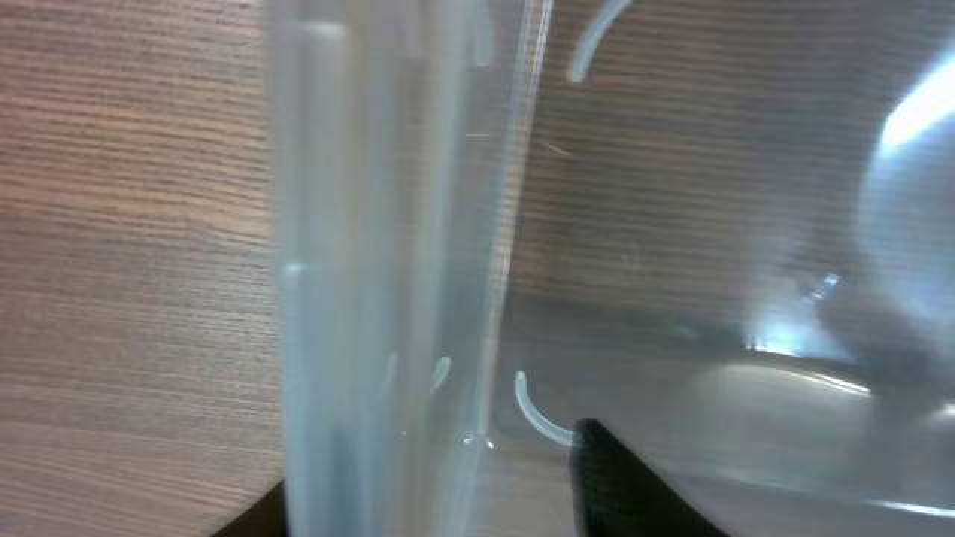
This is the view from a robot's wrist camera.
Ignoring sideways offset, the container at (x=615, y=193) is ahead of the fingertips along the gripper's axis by 0.053 meters.
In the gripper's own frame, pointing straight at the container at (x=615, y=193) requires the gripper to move up.
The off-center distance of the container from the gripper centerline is 0.037 meters to the right.
